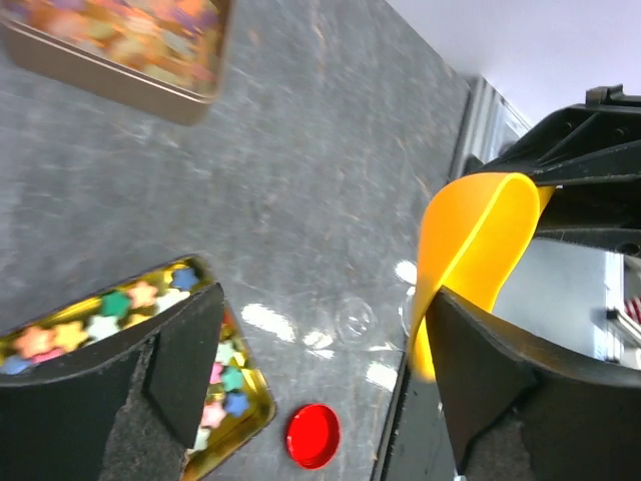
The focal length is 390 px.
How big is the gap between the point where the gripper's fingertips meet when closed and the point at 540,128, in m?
0.171

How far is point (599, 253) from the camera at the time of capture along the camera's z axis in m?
0.907

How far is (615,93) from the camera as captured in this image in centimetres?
21.9

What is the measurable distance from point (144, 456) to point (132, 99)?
0.387 metres

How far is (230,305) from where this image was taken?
0.411 meters

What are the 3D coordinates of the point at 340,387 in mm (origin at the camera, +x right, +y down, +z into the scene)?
(16, 171, 461)

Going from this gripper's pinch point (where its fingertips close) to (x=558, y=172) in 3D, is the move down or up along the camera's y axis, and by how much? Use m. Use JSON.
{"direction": "up", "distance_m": 0.053}

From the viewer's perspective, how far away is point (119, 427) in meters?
0.076

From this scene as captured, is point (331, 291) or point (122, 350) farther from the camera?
point (331, 291)

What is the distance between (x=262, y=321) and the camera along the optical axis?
427mm

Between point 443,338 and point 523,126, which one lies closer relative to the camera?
point 443,338

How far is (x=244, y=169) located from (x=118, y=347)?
1.269 ft

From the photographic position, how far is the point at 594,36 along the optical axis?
660mm

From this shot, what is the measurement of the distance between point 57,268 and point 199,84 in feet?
0.774

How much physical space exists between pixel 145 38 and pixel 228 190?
0.179 m

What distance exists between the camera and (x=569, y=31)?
66.5 centimetres

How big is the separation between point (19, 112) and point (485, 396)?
428 millimetres

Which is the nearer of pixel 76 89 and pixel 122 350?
pixel 122 350

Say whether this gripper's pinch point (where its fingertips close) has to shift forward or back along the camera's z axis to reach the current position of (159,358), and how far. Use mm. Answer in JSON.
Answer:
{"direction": "back", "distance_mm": 55}

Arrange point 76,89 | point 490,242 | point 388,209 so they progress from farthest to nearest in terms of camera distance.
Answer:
point 388,209, point 76,89, point 490,242

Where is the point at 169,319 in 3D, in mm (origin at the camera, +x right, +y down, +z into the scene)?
(-42, 21, 105)

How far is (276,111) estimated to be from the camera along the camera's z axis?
49.7cm

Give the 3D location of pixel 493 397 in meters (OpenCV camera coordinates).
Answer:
(0.037, 0.035, 0.087)

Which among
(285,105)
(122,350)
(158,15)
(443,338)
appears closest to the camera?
(122,350)

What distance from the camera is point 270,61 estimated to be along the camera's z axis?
509mm

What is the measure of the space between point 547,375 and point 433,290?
0.073 meters

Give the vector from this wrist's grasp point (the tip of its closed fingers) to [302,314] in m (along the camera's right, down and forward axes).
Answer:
(-0.025, 0.065, 0.306)
